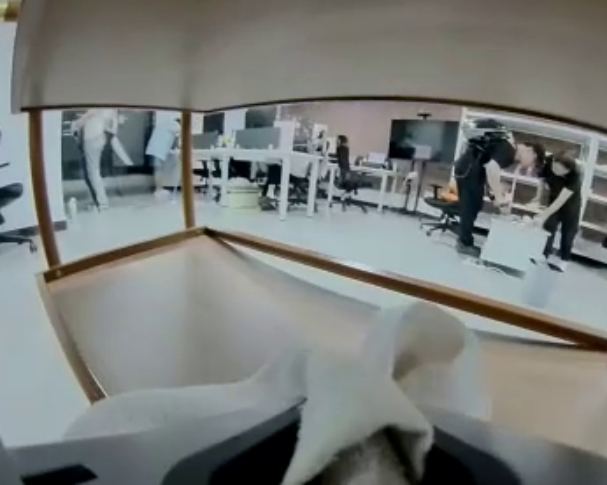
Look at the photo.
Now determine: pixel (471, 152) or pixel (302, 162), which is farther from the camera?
pixel (302, 162)
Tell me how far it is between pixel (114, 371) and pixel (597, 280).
3.86m
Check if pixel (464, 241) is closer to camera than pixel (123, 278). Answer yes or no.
no
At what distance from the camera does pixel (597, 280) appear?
1.88m
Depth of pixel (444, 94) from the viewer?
0.22m
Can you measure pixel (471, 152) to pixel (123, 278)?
2.62m
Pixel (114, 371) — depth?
0.18m
